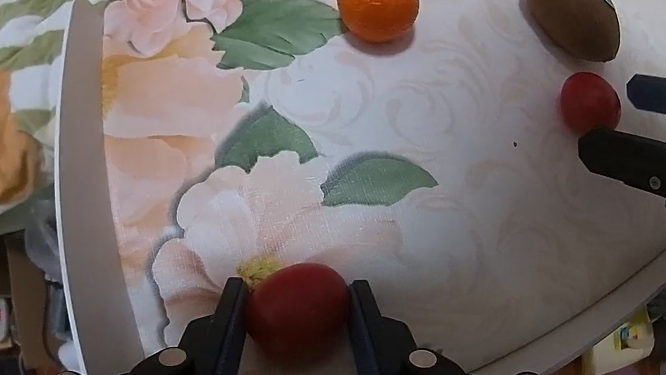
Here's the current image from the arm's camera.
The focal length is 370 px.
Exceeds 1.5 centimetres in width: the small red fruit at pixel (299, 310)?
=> yes
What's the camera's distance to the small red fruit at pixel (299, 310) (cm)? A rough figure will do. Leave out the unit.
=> 10
